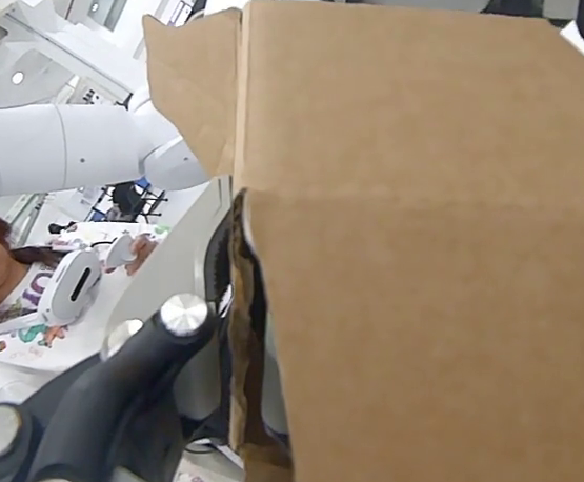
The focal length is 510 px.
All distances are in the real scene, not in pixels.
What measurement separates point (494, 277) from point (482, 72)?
0.172 feet

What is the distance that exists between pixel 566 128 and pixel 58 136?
474mm

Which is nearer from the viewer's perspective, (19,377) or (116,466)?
(116,466)

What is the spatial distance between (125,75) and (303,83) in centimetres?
601.4

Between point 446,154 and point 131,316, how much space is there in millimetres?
62

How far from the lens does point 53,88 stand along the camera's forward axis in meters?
5.674

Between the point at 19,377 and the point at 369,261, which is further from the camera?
the point at 19,377

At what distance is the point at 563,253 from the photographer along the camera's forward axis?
7.4cm

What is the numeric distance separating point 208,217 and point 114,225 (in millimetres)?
1043

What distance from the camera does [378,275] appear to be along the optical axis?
0.070 m

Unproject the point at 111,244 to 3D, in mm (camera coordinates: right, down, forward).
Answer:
(-380, 5, 1033)

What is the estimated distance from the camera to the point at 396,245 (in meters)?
0.072

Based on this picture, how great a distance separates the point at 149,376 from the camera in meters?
0.079

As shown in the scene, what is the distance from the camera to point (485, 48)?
0.359ft

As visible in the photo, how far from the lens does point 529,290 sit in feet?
0.234

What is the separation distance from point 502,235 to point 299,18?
73 millimetres

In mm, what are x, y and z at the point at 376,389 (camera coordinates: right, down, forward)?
(10, 18, 65)

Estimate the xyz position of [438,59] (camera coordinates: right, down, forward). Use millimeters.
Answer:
(32, -40, 106)

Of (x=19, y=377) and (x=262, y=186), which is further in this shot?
(x=19, y=377)

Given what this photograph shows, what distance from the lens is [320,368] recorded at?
65 mm

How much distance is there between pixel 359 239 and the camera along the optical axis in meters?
0.072
